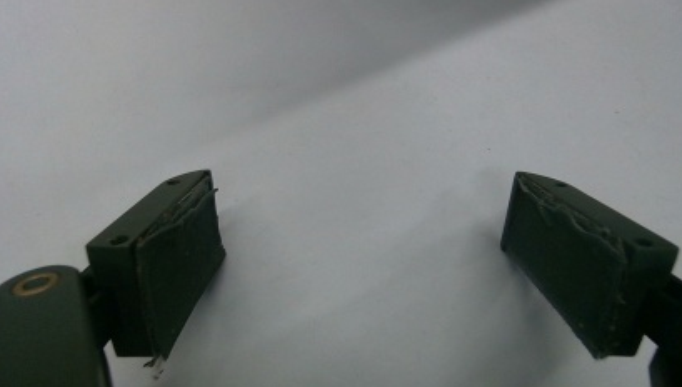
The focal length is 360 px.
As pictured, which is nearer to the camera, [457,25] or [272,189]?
[272,189]

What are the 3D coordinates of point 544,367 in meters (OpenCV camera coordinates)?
(0.051, 0.044, 0.090)

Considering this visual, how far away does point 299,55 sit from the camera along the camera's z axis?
133 millimetres

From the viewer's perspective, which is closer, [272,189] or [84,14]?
[272,189]

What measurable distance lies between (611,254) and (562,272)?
0.01m

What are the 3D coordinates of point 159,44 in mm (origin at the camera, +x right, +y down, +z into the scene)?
(-68, -56, 134)

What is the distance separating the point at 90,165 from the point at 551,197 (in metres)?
0.13

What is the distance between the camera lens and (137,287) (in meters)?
0.06

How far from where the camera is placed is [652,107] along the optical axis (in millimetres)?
127

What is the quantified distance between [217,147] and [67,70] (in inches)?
2.59

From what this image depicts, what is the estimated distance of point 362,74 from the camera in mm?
130

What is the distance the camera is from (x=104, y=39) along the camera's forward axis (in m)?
0.13

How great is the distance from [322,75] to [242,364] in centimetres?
9.5

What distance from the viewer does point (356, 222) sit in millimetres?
105

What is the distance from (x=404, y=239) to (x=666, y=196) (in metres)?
0.08

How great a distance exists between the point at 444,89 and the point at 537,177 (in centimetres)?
5.4

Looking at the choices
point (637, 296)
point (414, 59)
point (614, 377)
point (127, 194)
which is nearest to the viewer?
point (637, 296)

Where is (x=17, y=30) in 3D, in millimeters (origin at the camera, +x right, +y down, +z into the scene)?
(-121, -61, 135)

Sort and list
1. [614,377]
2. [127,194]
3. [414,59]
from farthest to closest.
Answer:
[414,59] > [127,194] > [614,377]

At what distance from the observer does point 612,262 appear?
62 mm

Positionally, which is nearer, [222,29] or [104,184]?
[104,184]

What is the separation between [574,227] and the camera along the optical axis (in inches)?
2.73

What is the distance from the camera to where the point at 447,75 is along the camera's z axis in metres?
0.13
